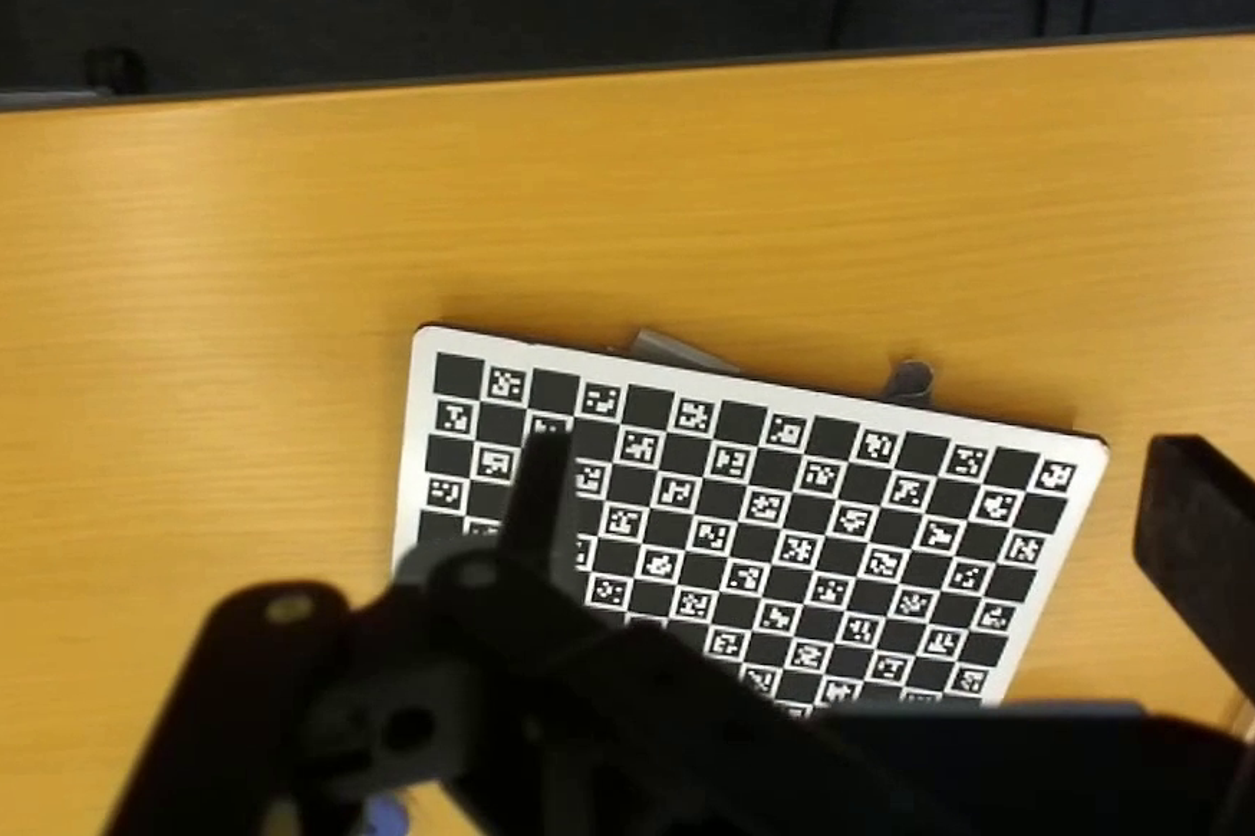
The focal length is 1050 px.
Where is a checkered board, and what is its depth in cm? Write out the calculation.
Position in the image: (827, 529)
Edges: (400, 483), (1047, 593)
Apparent size = √((1047 − 400)² + (593 − 483)²) = 656 px
Actual size ≈ 29.6 cm
Depth = focal length × actual size ÷ apparent size = 1050 × 29.6 ÷ 656 = 47.4 cm
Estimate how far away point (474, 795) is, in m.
0.112
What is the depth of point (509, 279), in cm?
44.3
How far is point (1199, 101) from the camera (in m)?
0.411
